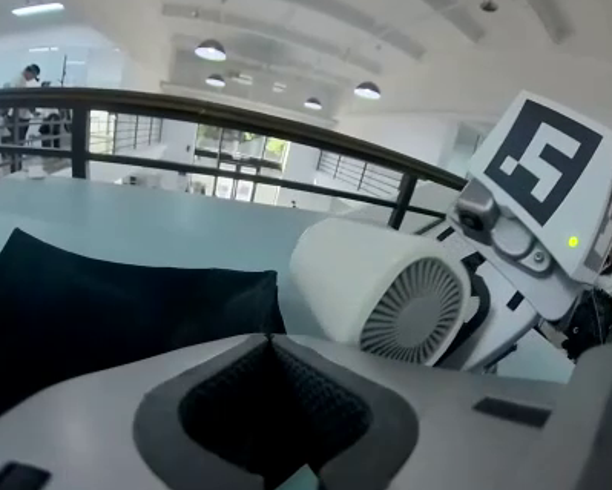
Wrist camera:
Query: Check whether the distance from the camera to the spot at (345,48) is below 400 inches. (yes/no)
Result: yes
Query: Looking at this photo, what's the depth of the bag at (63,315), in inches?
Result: around 5.4 inches
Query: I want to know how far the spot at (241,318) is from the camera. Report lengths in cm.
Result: around 22.7 centimeters
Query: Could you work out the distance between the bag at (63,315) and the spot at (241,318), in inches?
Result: around 6.8 inches
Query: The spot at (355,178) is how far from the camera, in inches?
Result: around 252.9 inches
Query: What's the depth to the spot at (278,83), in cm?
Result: around 545.7 centimeters
